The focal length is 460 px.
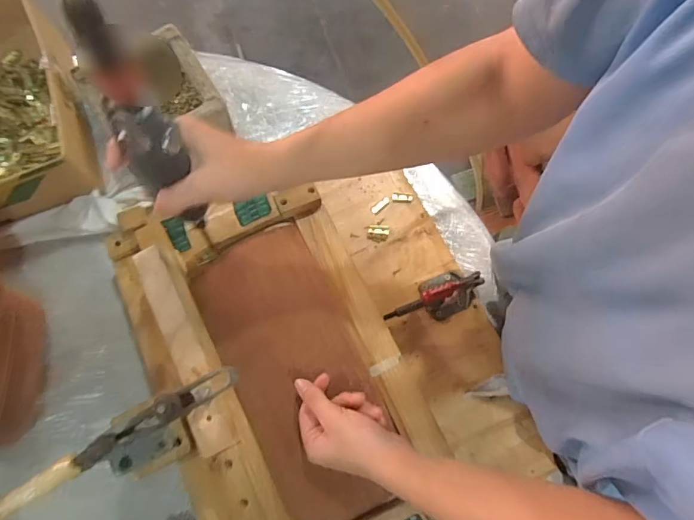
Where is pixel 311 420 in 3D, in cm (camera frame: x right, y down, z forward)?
(-3.9, 17.5, 50.4)

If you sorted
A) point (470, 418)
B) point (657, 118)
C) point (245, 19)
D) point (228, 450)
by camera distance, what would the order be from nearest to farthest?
point (657, 118) → point (228, 450) → point (470, 418) → point (245, 19)

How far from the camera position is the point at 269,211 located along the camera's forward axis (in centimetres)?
61.3

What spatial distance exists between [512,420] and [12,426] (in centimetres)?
60.6

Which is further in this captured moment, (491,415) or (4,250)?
(4,250)

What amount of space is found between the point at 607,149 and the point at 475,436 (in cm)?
42.6

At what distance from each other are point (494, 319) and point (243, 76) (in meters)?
0.55

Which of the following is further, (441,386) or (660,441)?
(441,386)

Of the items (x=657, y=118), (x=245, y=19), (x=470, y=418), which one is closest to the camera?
(x=657, y=118)

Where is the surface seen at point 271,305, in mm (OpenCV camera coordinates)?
(-90, 54, 548)

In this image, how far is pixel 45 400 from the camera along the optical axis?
0.59 m

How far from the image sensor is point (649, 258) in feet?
0.77

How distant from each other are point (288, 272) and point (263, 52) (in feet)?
4.35

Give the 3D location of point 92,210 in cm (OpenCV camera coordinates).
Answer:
(-36.2, -7.1, 65.7)

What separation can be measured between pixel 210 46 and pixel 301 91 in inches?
43.50

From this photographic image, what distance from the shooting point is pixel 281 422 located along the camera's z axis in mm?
553

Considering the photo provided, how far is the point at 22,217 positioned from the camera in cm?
65.1

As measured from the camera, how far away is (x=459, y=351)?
61.3cm

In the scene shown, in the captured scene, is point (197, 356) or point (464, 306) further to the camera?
point (464, 306)

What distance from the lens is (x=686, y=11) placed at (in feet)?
0.66

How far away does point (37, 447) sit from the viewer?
0.57 m

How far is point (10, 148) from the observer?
693mm

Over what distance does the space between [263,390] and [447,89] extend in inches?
15.57
